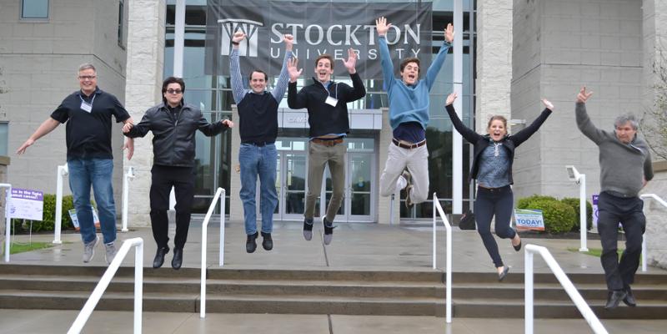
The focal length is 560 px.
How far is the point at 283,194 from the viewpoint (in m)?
21.5

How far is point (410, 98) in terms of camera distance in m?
6.61

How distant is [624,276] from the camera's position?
245 inches

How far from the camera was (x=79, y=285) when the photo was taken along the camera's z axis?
664 cm

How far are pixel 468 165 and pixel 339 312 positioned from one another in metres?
16.4

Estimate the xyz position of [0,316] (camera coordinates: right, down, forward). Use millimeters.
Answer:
(-3549, 1586, 6016)

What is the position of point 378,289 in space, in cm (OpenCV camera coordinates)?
(53, 143, 659)

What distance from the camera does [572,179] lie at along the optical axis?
11141 millimetres

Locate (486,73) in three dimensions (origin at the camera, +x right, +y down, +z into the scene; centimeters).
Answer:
(378, -232, 1396)

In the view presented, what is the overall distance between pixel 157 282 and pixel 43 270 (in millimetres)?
1542

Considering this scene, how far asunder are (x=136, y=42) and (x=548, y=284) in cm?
1204

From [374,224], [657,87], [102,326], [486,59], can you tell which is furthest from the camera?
[374,224]

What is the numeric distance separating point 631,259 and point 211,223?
13786 millimetres

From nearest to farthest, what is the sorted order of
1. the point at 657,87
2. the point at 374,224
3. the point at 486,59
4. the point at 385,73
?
1. the point at 385,73
2. the point at 657,87
3. the point at 486,59
4. the point at 374,224

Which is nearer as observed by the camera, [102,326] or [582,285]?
[102,326]

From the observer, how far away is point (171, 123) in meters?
6.29

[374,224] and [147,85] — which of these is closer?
[147,85]

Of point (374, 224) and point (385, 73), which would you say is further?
point (374, 224)

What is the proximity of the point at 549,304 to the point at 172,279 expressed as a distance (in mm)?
4431

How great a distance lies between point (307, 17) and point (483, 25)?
452cm

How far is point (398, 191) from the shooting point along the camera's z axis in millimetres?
7469

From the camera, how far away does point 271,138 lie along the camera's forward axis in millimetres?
6629

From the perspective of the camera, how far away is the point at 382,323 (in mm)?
5883
